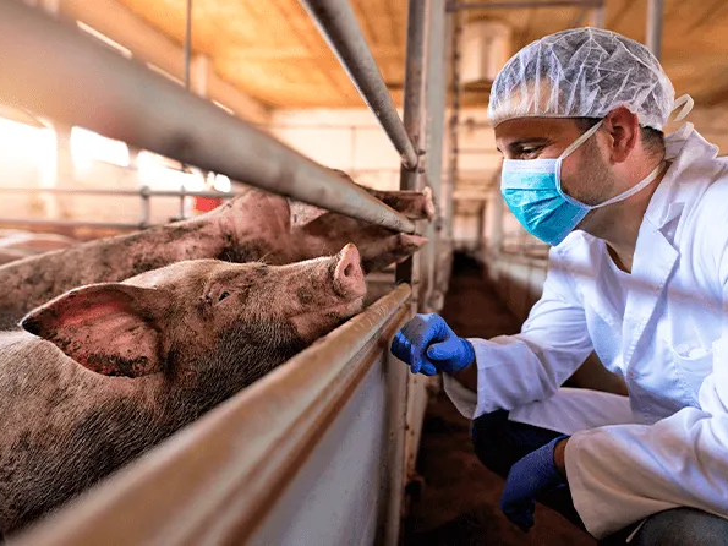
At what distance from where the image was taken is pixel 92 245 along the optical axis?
110 inches

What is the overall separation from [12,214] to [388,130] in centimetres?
1126

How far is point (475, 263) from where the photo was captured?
2122 cm

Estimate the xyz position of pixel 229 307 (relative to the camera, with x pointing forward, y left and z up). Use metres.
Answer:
(1.53, 0.38, -0.10)

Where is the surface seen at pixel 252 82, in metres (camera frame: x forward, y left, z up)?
(14.66, 3.03, 5.18)

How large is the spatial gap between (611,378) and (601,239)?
1611 mm

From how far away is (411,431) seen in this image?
275 cm

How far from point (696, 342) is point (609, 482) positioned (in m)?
0.59

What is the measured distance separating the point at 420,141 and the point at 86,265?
1780 millimetres

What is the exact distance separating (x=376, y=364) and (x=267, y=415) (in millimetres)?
853

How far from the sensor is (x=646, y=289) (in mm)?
1805

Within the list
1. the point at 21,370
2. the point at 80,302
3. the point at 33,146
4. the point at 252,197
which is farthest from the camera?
the point at 33,146

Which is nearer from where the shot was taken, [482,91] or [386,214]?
[386,214]

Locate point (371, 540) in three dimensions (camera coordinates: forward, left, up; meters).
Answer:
(1.62, -0.02, -0.80)

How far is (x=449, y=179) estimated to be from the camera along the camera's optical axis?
9010 mm

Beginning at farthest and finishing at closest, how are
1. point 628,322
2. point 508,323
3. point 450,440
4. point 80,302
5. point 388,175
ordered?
point 388,175 > point 508,323 > point 450,440 > point 628,322 > point 80,302

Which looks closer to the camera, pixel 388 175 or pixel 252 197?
pixel 252 197

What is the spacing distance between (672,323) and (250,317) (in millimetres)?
1316

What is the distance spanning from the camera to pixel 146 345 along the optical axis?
1.40 metres

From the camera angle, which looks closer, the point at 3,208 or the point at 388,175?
the point at 3,208

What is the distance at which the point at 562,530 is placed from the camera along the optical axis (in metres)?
2.66

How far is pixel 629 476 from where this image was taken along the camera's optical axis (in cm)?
139

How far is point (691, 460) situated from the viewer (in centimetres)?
133
